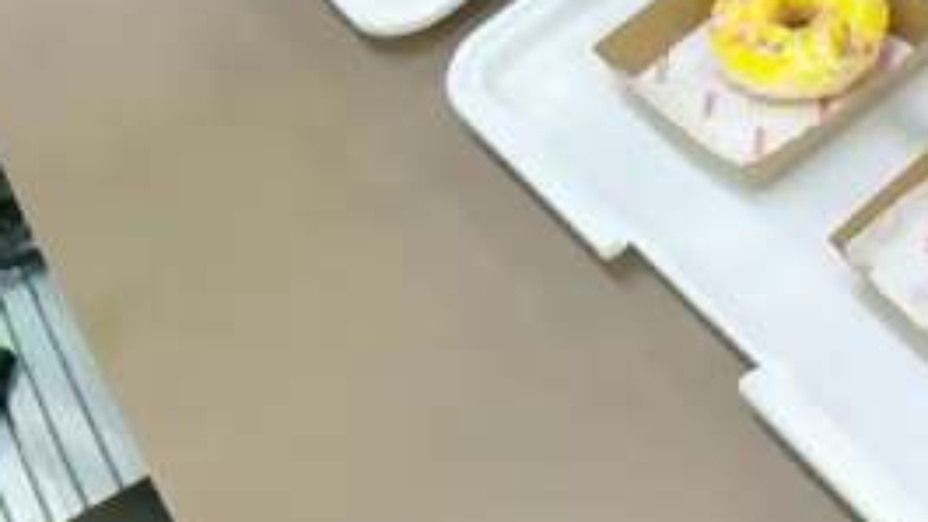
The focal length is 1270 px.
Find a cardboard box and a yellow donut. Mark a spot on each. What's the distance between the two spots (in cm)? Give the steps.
Cardboard box: pixel (751, 134), depth ~ 62.7 cm
Yellow donut: pixel (800, 26), depth ~ 64.6 cm
Gap in the image plane ~ 6.7 cm
Depth gap = 64.6 - 62.7 = 1.9 cm
Straight-line distance = sqrt(gap in the image plane**2 + depth gap**2) = sqrt(6.7**2 + 1.9**2) = 7.0 cm
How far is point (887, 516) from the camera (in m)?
0.49
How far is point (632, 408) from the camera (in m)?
0.58
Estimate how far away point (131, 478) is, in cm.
83.3
